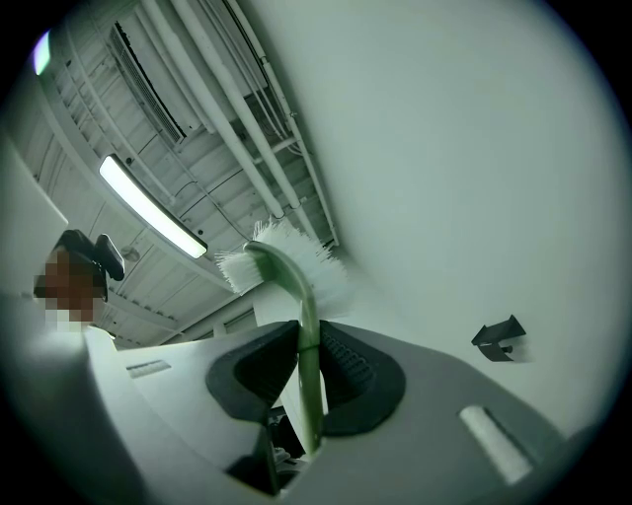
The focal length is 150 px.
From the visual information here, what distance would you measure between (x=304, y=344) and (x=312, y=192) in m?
1.783

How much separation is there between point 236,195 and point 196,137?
675mm

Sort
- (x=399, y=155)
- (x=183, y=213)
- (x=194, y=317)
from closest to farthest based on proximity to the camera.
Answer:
1. (x=399, y=155)
2. (x=183, y=213)
3. (x=194, y=317)

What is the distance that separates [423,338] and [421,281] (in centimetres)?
77.8

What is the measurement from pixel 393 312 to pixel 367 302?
29.1 cm

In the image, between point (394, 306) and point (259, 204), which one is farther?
point (259, 204)

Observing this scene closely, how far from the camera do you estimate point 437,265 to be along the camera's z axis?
541 mm

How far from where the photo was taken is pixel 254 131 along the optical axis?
801 millimetres

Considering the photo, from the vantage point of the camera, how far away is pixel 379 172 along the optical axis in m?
0.583

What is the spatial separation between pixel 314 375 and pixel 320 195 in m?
1.382

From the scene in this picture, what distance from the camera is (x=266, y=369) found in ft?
0.220

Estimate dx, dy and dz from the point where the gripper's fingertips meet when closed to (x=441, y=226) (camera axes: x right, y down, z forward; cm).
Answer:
(46.3, -13.4, 32.3)

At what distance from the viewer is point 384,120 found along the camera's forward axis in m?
0.381

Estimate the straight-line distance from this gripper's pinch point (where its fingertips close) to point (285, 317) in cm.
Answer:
189.0

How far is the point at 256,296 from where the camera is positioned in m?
2.116

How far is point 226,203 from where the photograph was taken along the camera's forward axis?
1386 millimetres

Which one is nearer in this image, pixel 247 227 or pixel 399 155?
pixel 399 155

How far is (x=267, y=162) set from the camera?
99.4 centimetres

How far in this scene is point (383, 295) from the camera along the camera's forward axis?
1487 mm

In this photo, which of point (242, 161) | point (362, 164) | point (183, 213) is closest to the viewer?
point (362, 164)

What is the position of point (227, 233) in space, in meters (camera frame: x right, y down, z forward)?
(-1.004, -0.185, 1.593)

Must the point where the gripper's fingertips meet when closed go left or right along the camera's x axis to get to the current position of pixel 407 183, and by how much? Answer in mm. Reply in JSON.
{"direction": "right", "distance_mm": 361}

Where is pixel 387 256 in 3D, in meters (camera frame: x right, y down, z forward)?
(0.519, 0.055, 0.978)

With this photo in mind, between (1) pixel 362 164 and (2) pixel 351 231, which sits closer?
(1) pixel 362 164

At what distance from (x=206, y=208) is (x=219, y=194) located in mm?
206

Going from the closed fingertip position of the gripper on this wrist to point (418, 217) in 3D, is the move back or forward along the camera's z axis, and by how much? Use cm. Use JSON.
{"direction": "forward", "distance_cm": 41.6}

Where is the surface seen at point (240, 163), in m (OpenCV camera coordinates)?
(-0.527, -0.620, 0.922)
